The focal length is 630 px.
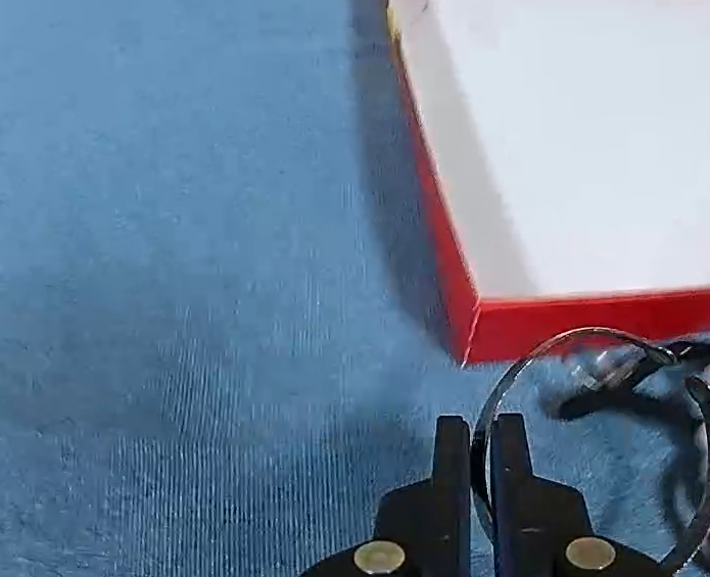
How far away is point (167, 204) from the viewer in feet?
0.711

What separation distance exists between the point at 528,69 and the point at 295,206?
12.7 centimetres

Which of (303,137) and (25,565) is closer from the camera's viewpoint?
(25,565)

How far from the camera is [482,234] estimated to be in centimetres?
20.5

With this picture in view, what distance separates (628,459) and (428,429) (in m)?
0.057

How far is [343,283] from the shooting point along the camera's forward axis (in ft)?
0.643

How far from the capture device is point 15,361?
0.585 feet

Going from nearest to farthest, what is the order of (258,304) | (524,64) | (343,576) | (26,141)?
(343,576) < (258,304) < (26,141) < (524,64)

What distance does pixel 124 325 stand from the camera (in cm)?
18.6

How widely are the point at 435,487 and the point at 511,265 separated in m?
0.112

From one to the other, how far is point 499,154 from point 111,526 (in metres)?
0.182

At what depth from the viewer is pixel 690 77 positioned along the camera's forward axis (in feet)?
0.862

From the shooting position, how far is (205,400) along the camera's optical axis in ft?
0.564

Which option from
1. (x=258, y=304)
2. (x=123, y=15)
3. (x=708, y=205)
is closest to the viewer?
(x=258, y=304)

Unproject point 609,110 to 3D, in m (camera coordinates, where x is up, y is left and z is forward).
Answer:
(0.077, -0.107, 0.245)

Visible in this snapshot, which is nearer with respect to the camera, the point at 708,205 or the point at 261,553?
the point at 261,553

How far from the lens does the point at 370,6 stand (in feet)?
1.004

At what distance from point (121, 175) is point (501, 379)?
15.8 centimetres

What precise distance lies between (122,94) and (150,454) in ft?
0.555

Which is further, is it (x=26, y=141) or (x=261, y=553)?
(x=26, y=141)

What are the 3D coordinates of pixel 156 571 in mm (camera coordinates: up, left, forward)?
(-71, 53, 143)

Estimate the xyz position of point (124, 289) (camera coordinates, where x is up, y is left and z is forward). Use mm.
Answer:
(-1, 75, 195)

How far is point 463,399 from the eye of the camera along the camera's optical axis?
6.75 inches
